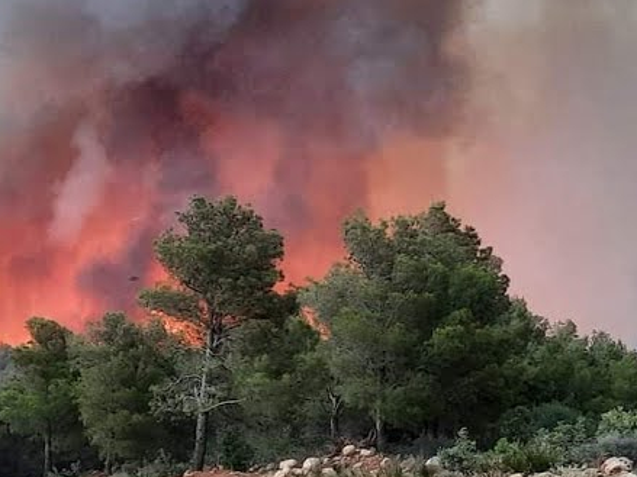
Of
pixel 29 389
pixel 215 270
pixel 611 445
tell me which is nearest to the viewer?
pixel 611 445

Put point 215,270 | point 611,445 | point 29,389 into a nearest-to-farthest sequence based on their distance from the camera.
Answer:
1. point 611,445
2. point 215,270
3. point 29,389

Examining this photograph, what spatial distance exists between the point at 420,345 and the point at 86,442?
33.7 metres

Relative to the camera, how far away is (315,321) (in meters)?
33.1

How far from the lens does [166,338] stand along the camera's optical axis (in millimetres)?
36797

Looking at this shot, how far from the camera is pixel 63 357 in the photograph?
53.0 metres

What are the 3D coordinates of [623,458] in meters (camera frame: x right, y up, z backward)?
(4.41, -3.37, -14.39)

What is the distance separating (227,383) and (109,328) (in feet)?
45.1

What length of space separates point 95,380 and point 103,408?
1.35 metres

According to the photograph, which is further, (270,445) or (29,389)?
(29,389)

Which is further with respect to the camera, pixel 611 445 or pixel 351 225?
pixel 351 225

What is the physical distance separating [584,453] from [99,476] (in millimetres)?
20625

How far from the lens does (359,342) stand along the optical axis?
92.6 ft

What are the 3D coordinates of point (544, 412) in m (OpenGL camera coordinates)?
(6.58, -5.37, -28.61)

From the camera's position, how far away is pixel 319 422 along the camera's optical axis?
34567 mm

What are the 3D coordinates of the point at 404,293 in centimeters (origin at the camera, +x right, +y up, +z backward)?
(246, -178, -2863)

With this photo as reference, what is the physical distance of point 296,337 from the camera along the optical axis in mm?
35084

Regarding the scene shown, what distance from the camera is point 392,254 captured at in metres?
30.1

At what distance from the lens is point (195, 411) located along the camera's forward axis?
87.2 ft

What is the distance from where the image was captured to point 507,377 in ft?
97.7

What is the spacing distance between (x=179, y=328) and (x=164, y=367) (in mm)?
9820

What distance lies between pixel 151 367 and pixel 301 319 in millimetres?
7889
